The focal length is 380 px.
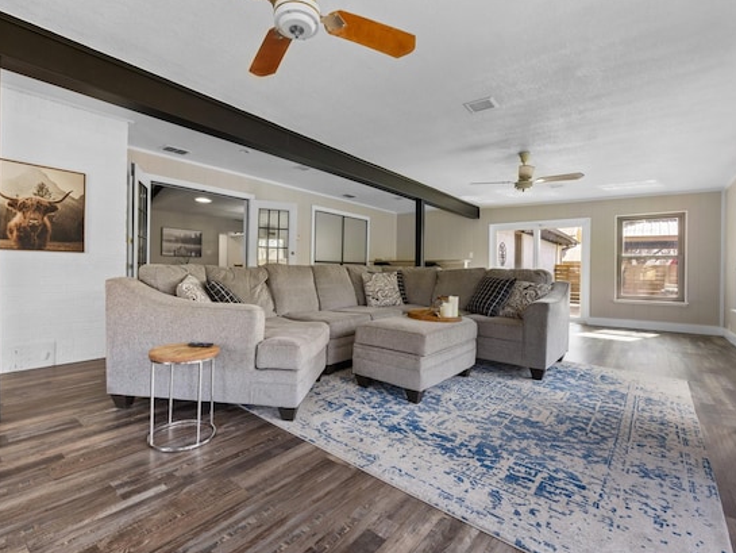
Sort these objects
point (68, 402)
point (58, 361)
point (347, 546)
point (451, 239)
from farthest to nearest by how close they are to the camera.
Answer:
point (451, 239) → point (58, 361) → point (68, 402) → point (347, 546)

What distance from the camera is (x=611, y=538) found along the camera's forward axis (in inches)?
54.2

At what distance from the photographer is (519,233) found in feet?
28.0

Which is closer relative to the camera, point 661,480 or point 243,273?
point 661,480

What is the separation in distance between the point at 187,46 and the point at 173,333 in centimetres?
187

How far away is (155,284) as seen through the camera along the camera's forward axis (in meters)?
2.67

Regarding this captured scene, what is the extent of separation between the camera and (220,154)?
16.0 ft

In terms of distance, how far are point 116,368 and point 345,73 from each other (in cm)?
256

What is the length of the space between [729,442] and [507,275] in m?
2.26

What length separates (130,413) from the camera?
2.36 meters

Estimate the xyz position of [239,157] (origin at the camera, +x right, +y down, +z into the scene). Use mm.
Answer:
(-1709, -1572, 4981)

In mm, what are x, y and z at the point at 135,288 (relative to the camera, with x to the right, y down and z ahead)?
(-1472, 77, 2343)

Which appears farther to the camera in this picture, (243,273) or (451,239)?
(451,239)

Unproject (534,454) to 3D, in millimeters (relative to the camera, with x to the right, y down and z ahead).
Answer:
(852, 921, 1986)

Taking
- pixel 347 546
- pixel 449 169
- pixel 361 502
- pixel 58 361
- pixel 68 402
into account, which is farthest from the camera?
pixel 449 169

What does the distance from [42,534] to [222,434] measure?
874 millimetres

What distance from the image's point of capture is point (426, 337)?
2.72m

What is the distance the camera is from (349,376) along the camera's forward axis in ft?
10.9

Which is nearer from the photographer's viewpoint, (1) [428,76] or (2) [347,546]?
(2) [347,546]

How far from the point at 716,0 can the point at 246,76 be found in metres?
2.85

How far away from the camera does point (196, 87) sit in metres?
3.01

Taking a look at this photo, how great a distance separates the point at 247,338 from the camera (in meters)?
2.30

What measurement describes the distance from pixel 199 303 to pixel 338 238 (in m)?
5.67
